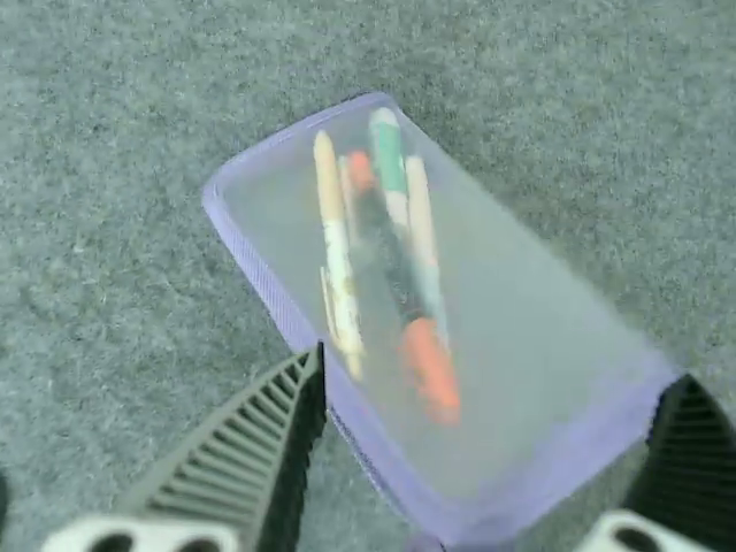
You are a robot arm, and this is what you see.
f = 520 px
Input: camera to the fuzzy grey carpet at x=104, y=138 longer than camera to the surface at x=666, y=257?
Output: no
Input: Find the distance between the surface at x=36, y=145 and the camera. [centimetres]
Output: I'd estimate 26.2 cm.
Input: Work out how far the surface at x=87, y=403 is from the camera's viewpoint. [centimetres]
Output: Around 26.0 cm.
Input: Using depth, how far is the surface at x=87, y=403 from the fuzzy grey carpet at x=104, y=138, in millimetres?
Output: I get 135 mm.
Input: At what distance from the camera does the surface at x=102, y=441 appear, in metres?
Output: Its depth is about 0.260 m.
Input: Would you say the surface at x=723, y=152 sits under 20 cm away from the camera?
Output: no
